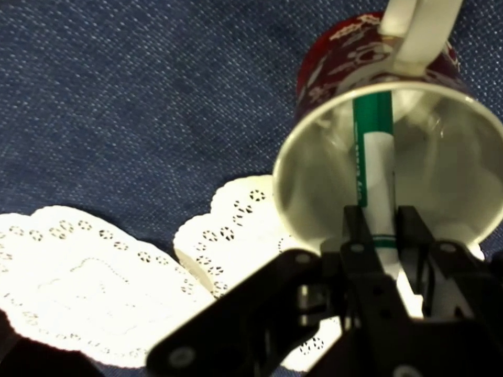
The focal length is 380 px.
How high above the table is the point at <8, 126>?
0.0 cm.
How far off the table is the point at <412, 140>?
2.8 cm.
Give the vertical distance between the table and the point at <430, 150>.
3.9 cm.
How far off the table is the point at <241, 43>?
0.0 cm.
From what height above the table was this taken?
20.5 cm.
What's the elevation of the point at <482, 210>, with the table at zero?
8.2 cm.
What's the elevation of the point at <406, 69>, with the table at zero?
7.6 cm.
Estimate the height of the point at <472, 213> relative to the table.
8.0 cm.
